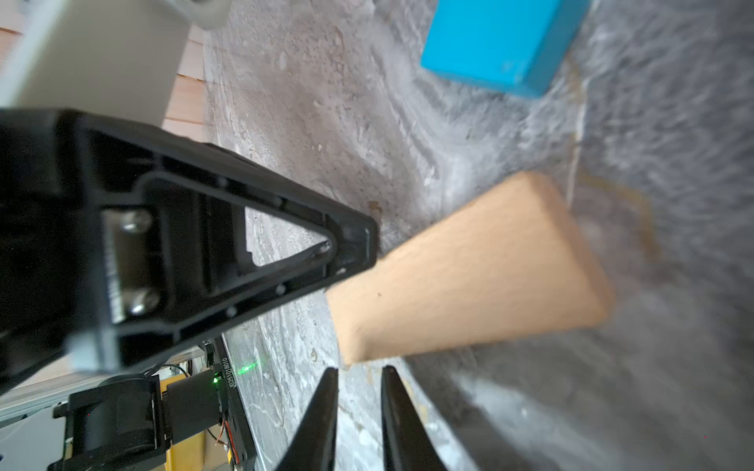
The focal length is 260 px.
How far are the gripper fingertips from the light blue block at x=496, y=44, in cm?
About 10.0 cm.

